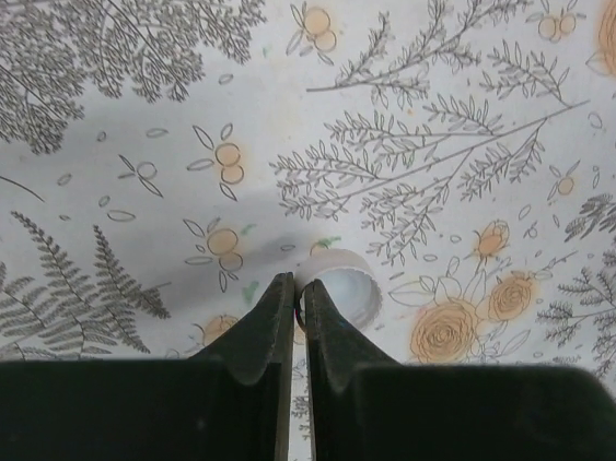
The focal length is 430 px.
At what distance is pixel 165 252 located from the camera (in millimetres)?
176

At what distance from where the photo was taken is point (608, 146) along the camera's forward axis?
0.217m

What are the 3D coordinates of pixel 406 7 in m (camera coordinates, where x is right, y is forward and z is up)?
(0.039, 0.170, 0.089)

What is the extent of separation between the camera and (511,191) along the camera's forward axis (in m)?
0.210

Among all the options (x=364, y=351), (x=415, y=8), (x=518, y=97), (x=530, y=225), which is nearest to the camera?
(x=364, y=351)

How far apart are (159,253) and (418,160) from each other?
4.69 inches

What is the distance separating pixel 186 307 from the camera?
186 millimetres

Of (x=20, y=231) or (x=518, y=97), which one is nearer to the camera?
(x=20, y=231)

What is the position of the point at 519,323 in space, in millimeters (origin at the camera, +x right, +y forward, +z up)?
(118, 239, -52)

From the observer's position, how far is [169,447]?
0.116 ft

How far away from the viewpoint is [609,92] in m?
0.207

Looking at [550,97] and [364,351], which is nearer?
[364,351]

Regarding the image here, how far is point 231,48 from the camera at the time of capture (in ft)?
0.521

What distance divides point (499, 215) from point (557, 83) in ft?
0.216

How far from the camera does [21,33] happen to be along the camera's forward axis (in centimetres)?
14.1

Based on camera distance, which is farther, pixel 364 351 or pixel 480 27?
pixel 480 27

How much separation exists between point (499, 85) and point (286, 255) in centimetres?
12.1

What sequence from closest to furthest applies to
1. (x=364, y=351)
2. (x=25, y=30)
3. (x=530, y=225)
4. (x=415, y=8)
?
(x=364, y=351) < (x=25, y=30) < (x=415, y=8) < (x=530, y=225)

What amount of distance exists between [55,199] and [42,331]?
5.7cm

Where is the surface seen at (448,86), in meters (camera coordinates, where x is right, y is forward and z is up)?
(0.060, 0.185, 0.062)

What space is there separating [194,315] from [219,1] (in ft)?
0.412

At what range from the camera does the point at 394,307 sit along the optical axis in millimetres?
214

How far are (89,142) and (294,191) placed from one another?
8.1 cm
